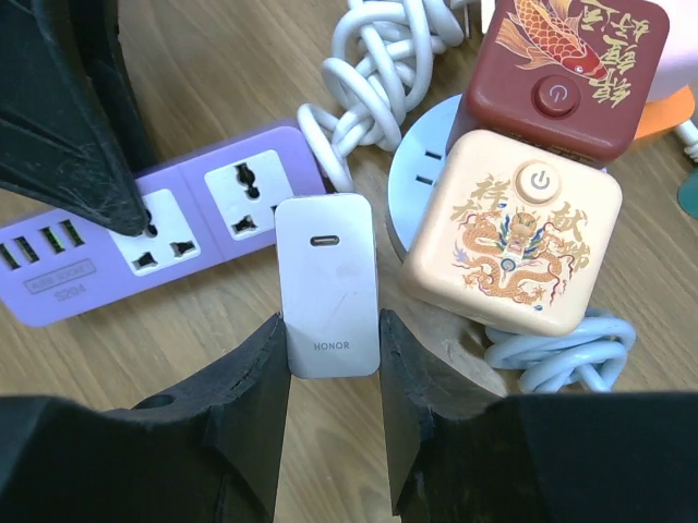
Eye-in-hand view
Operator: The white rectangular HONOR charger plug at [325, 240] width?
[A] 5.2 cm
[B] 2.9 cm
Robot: B
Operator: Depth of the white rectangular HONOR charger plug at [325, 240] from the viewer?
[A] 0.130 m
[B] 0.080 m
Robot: A
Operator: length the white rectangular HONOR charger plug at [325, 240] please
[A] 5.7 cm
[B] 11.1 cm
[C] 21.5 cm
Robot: A
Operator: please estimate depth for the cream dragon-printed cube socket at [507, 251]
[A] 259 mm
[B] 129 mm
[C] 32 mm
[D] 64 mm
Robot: B
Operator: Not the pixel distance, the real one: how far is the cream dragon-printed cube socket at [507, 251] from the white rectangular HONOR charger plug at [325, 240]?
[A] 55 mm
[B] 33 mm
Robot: A
